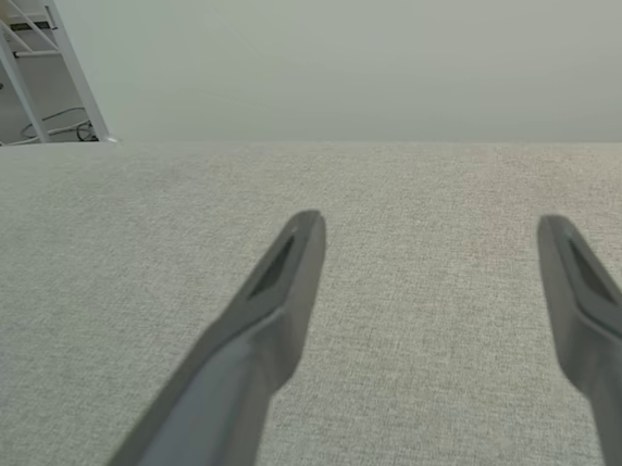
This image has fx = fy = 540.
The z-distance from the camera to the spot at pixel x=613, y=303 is 7.7 cm.
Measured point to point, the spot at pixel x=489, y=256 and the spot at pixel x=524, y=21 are 39.5 cm apart.
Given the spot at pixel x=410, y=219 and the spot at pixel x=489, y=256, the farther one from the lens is the spot at pixel x=410, y=219.
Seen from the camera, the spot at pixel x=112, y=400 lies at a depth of 28.6 cm.
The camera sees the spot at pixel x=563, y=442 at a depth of 20.9 cm.
